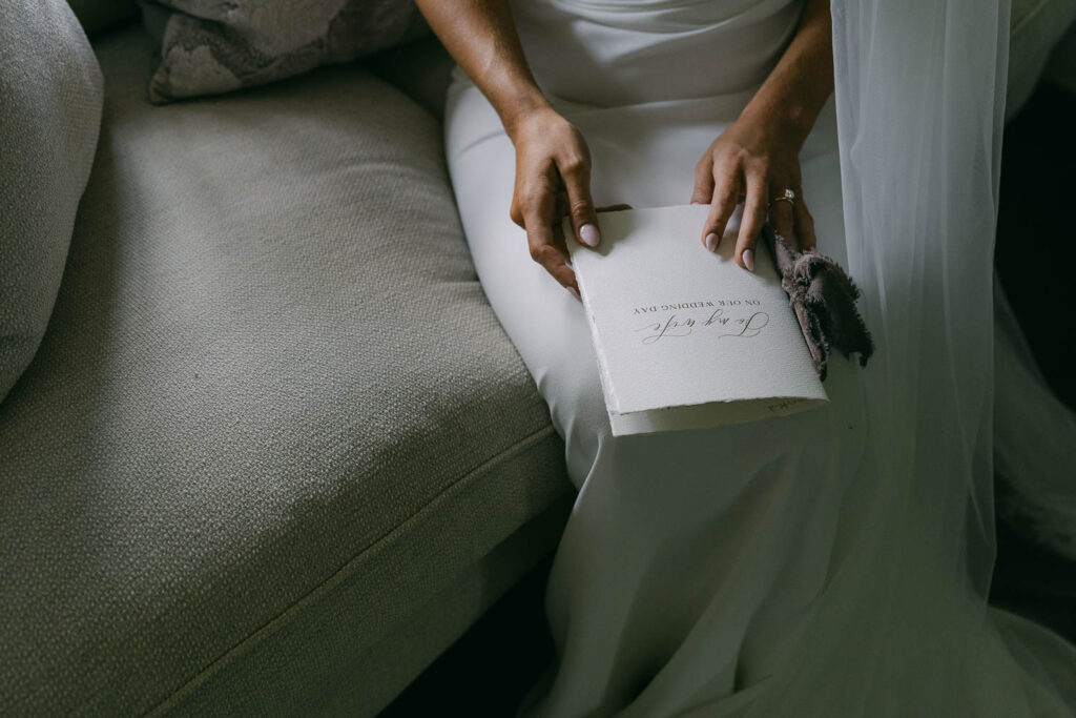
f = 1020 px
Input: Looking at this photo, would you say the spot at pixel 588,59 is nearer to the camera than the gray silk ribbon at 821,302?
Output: No.
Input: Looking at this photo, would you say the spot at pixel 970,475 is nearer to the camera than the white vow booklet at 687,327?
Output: No.
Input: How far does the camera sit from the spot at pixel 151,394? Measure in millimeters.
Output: The z-distance from the camera to the spot at pixel 151,394 is 705mm.
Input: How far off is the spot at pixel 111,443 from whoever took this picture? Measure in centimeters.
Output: The z-distance from the camera to the spot at pixel 111,443 is 67.7cm.
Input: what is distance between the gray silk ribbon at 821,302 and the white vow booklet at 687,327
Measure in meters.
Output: The distance separating the gray silk ribbon at 821,302 and the white vow booklet at 687,327 is roughly 0.092m.
